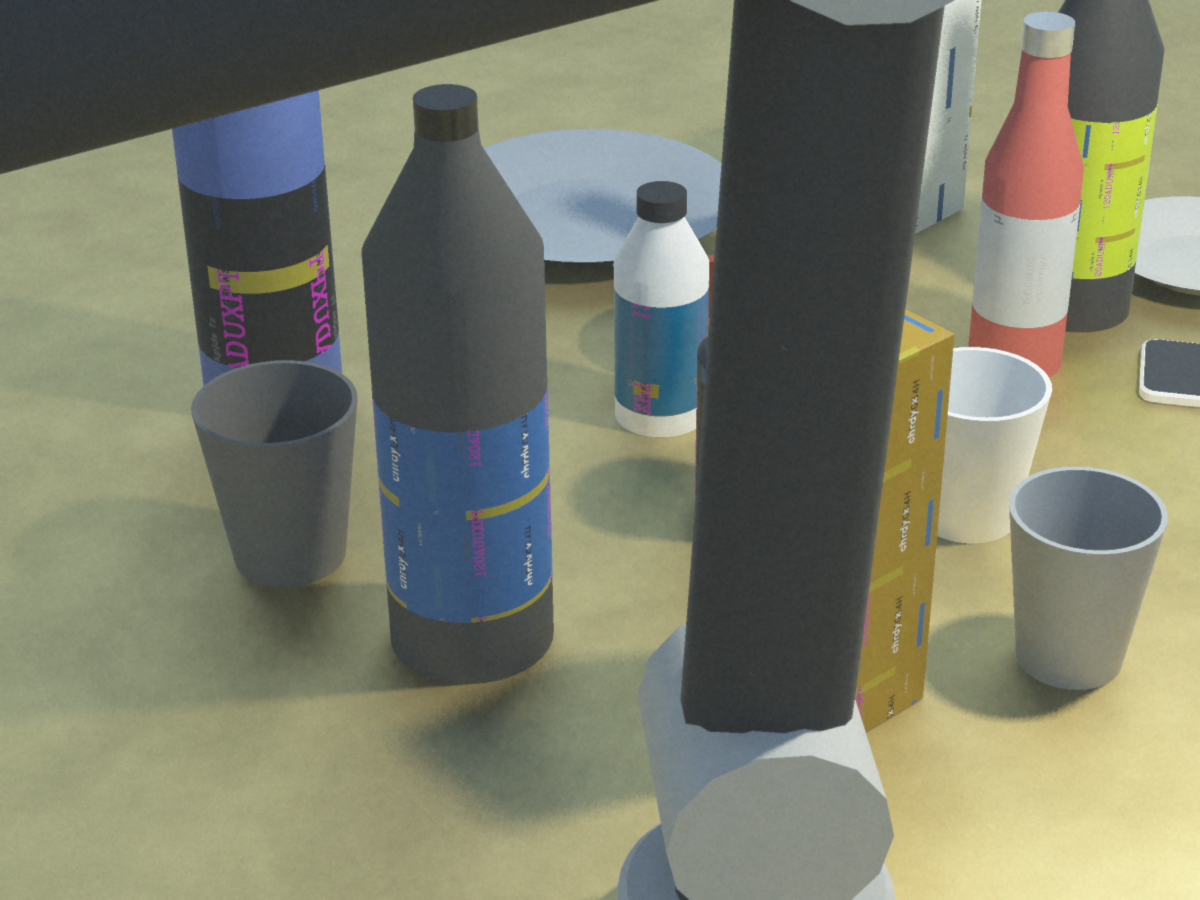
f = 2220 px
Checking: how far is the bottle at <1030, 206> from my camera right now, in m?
1.35
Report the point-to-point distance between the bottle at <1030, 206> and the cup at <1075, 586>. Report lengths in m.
0.32
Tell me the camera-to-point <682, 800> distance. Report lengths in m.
0.89
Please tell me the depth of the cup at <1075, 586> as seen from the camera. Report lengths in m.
1.11
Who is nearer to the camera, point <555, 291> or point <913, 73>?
point <913, 73>
